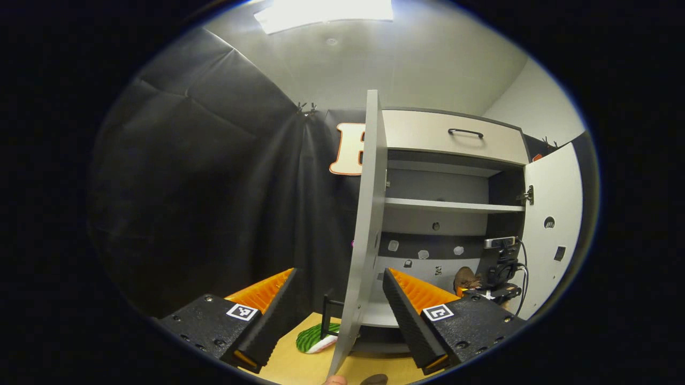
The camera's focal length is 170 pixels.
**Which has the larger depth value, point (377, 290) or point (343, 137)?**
point (343, 137)

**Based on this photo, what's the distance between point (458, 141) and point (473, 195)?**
354 millimetres

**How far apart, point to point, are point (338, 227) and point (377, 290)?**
401 millimetres

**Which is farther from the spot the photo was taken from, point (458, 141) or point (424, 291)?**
point (458, 141)

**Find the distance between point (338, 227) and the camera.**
833 millimetres

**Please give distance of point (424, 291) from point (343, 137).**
892 millimetres

